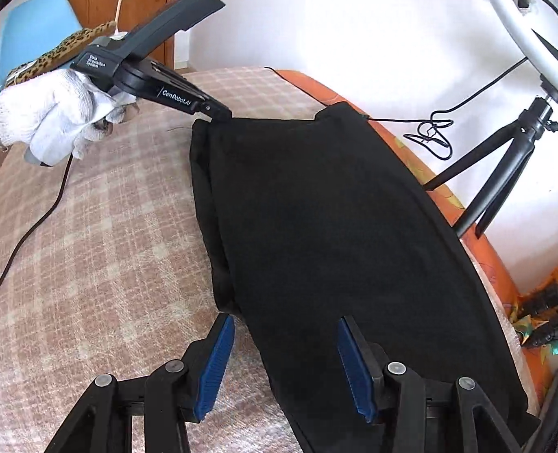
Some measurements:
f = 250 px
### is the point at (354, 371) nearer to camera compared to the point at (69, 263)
yes

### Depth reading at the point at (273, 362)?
5.3 inches

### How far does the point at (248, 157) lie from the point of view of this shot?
9.4 inches

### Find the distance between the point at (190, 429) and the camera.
4.1 inches

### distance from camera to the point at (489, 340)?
6.1 inches

